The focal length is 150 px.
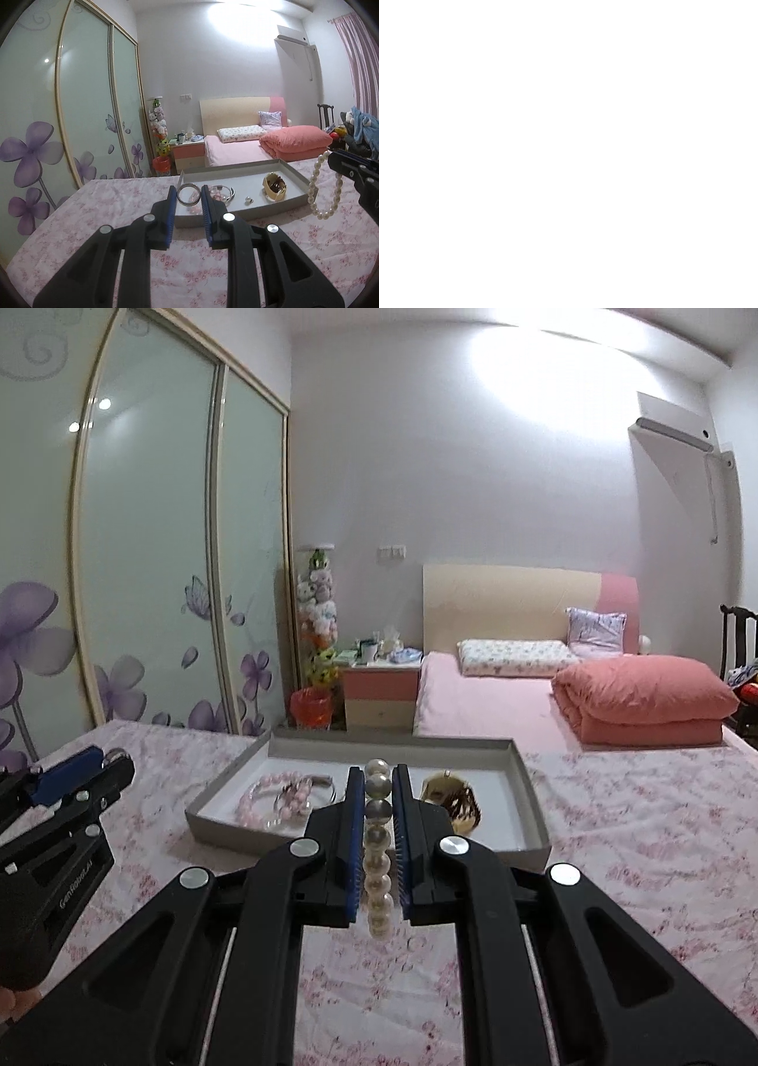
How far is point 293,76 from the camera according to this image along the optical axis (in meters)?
1.853

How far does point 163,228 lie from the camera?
2.90 inches

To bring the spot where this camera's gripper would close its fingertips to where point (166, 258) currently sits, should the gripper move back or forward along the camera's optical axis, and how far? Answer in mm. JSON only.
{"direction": "forward", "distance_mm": 58}

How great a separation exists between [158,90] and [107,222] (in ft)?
7.185

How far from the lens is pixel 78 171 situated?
80.0 centimetres

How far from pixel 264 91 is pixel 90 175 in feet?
8.412

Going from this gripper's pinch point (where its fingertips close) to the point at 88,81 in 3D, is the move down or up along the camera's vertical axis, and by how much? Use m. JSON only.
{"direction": "up", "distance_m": 0.655}

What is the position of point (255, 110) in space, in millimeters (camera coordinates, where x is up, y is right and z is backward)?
(687, 1040, -2046)

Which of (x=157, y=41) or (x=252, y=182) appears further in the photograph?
(x=157, y=41)

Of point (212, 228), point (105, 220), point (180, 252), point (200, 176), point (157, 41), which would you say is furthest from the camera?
point (157, 41)

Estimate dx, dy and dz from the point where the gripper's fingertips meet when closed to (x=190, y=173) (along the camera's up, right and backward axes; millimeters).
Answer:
(-21, 5, -305)

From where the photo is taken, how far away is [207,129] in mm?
2179

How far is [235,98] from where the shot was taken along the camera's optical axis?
6.663ft

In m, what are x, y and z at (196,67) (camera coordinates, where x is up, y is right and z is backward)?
(1.341, 0.114, -1.969)

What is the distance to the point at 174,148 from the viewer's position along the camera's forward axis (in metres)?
2.014

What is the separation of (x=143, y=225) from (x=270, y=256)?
68 mm

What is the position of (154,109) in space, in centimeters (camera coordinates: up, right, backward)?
(64.8, -50.1, -200.3)

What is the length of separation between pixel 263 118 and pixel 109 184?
2188 mm

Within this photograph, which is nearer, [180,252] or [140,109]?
[180,252]

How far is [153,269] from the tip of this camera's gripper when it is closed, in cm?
15.7

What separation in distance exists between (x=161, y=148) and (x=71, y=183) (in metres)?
1.517

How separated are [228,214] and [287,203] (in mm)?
233

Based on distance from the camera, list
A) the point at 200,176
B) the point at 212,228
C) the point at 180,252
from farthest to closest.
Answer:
the point at 200,176 → the point at 180,252 → the point at 212,228

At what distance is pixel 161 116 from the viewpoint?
2.035m

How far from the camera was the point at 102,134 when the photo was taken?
114.6 cm

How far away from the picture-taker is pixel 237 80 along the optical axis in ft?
6.529

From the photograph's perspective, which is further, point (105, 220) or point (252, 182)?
point (252, 182)
